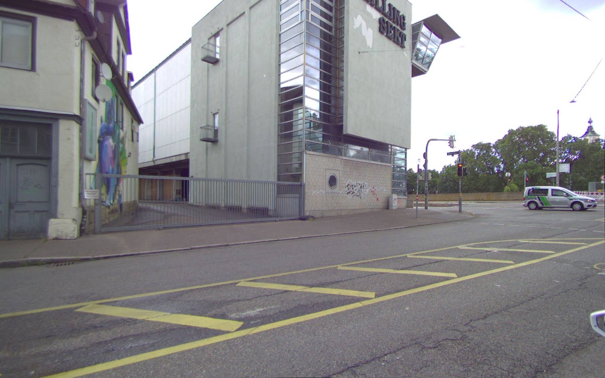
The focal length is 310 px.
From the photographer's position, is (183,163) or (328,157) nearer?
(328,157)

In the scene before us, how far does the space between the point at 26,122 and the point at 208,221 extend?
6.73 meters

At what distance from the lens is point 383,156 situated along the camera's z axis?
25.2 metres

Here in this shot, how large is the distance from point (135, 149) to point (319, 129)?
24871mm

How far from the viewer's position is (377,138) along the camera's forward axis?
73.0 ft

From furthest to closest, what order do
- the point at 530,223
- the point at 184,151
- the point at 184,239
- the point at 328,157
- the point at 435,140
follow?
the point at 435,140 → the point at 184,151 → the point at 328,157 → the point at 530,223 → the point at 184,239

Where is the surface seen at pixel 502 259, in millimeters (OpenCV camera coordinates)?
(4342, 1435, 6829)

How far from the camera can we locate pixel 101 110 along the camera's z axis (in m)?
21.2

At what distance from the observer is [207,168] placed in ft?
71.6

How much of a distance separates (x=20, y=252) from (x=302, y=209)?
12898 millimetres

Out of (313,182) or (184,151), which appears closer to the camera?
(313,182)

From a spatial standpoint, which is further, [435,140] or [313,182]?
[435,140]

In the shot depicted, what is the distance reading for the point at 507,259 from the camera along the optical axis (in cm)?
674

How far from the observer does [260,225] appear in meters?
13.1

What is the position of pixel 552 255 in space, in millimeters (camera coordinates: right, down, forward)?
(5829, 1455, 7302)

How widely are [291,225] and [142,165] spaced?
34.4 meters

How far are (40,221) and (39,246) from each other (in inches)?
140

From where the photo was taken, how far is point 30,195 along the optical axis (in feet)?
31.0

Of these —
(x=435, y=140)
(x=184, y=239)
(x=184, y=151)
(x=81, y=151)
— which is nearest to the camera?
(x=184, y=239)

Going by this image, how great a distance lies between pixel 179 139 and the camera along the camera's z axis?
2444 cm

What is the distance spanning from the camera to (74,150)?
1449 cm

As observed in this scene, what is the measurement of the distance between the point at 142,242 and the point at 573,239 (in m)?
12.6

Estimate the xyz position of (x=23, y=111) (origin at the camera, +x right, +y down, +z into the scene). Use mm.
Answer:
(-8075, -2215, 8891)
